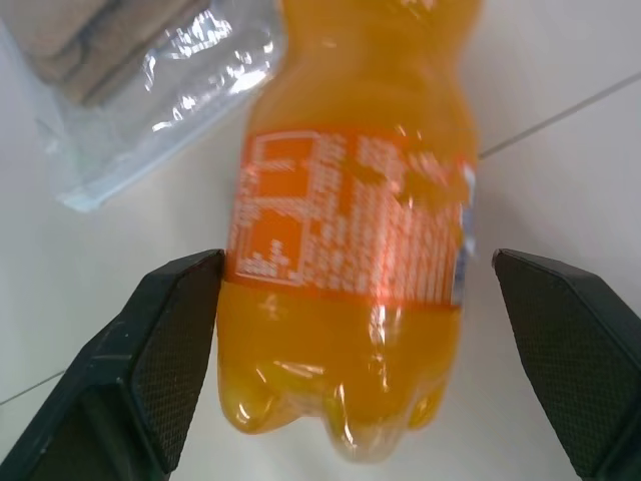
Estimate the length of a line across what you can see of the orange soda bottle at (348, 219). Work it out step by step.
Actual size ≈ 5.5 cm
Edge pixels: (235, 201), (472, 239)
Size in pixels = √((472 − 235)² + (239 − 201)²) = 240 px
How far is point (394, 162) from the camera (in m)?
0.077
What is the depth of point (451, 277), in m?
0.084
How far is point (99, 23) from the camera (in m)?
0.134
